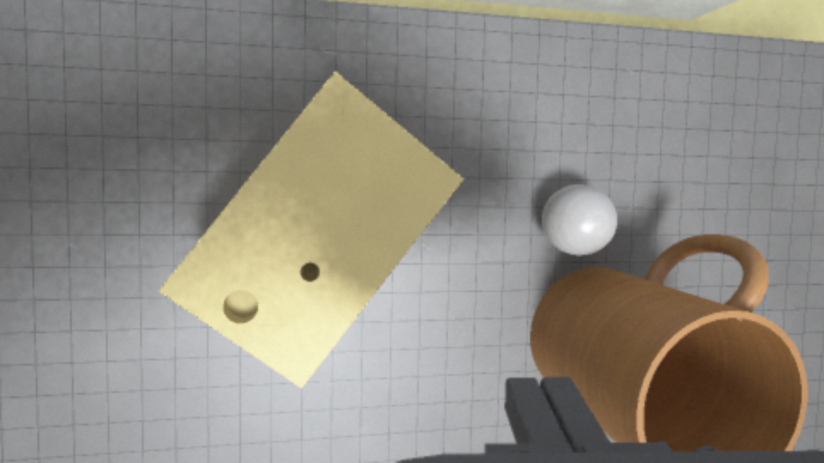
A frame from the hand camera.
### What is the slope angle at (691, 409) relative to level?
Approximately 90°.

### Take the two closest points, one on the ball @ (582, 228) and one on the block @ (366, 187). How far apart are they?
Approximately 6.7 cm.

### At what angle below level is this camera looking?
Approximately 77°.

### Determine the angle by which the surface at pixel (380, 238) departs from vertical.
Approximately 90°.

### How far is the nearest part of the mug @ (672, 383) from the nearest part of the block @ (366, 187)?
Approximately 10.3 cm.

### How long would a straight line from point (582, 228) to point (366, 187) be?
Approximately 12.5 cm.

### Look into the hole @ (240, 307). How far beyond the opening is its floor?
Approximately 0.9 cm.

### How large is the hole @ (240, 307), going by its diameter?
Approximately 1.4 cm.

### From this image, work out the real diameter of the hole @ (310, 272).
Approximately 0.8 cm.

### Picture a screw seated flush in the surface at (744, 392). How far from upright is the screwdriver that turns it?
Approximately 90°.

